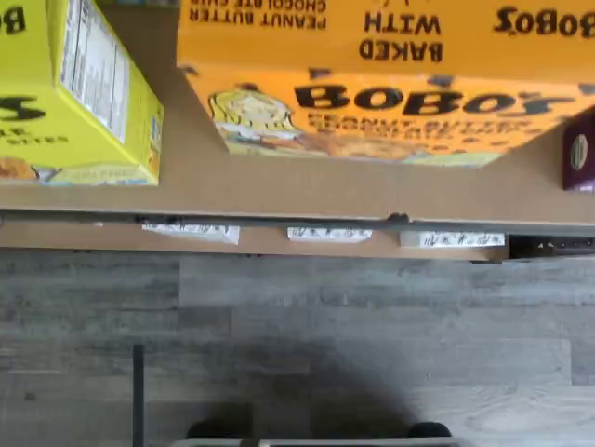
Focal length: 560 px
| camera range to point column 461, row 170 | 343 millimetres. |
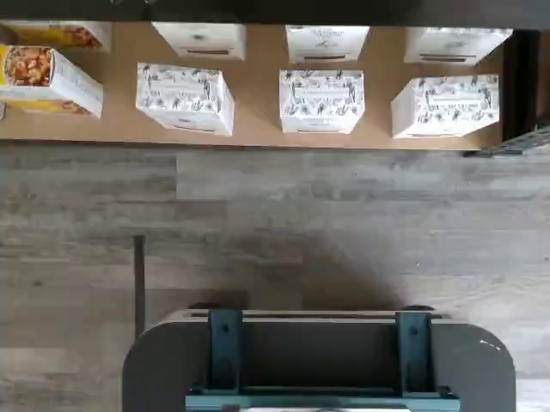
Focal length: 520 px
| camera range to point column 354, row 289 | 996 millimetres. |
